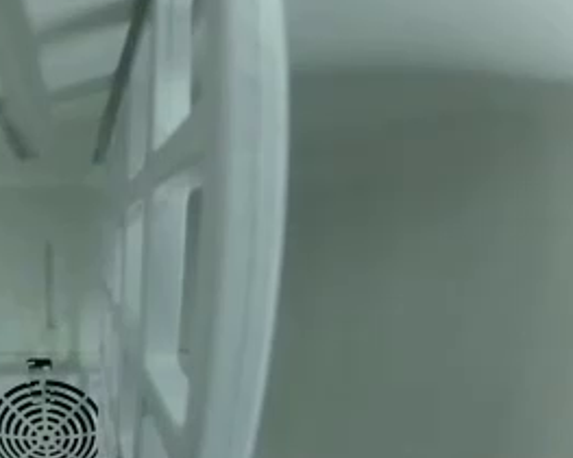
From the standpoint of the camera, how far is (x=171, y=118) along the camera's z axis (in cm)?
7.3

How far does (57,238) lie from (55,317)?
1.96 inches

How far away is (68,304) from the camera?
0.163 m

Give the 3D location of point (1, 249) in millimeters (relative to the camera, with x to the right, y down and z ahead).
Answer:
(-159, 4, 141)

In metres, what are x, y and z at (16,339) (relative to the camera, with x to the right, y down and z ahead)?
(-0.156, 0.062, 0.142)

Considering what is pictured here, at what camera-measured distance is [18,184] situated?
149 mm

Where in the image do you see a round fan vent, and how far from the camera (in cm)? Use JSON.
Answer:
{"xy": [38, 424], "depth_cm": 14.2}

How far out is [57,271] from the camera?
16.0 centimetres

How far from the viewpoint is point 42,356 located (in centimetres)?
15.0

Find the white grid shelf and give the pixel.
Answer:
[190,302]

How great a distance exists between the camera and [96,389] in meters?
0.167

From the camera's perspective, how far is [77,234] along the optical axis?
16.9 cm

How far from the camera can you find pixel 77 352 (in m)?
0.164
